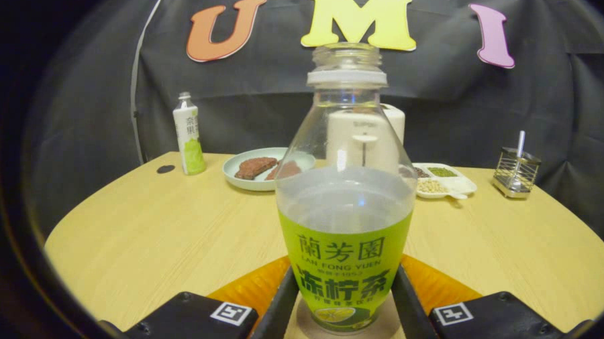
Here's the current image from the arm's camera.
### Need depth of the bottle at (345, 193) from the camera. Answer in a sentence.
The distance from the camera to the bottle at (345, 193) is 0.078m.

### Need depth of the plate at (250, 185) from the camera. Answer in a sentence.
The distance from the camera to the plate at (250, 185) is 0.378m.

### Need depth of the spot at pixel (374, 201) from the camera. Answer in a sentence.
The distance from the camera to the spot at pixel (374, 201) is 0.077m.

